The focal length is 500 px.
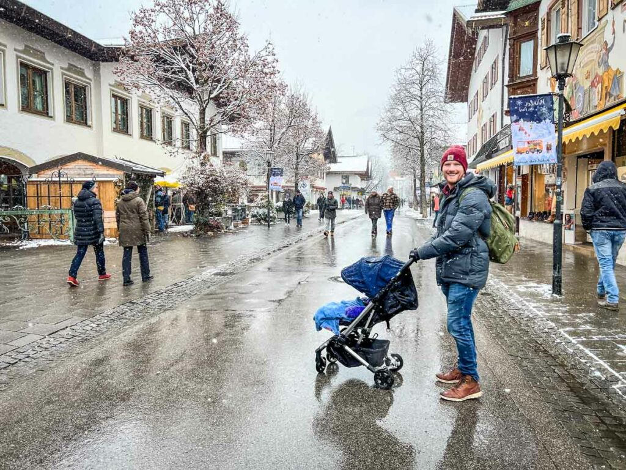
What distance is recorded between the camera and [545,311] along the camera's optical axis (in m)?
6.79

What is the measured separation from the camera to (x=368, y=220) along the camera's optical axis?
3278cm

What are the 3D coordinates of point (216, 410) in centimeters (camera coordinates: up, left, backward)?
(-133, 73, -374)

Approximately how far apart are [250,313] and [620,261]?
8.64m

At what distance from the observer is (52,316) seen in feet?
21.8

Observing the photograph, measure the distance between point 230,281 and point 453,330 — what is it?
608cm

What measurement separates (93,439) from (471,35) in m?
36.2

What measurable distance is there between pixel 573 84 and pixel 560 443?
13.5 m

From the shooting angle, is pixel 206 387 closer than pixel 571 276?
Yes

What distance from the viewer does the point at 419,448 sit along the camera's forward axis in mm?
3199

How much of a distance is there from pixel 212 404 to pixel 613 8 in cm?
1257

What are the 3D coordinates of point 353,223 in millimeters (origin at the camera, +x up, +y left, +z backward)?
(725, -2437, -30141)

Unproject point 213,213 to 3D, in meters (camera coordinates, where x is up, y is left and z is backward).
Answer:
(0.88, 4.06, -20.12)

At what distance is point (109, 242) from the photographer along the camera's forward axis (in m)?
15.8

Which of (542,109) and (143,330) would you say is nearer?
(143,330)

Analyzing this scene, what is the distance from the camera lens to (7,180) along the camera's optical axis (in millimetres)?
17641

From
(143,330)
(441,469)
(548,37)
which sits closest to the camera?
(441,469)

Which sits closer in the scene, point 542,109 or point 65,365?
point 65,365

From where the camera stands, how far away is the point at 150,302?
7617 mm

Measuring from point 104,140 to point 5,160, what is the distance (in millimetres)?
4954

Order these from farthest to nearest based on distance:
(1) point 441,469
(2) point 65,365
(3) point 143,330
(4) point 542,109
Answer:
(4) point 542,109
(3) point 143,330
(2) point 65,365
(1) point 441,469

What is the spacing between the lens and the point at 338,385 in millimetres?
4270

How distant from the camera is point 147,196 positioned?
18.9 meters
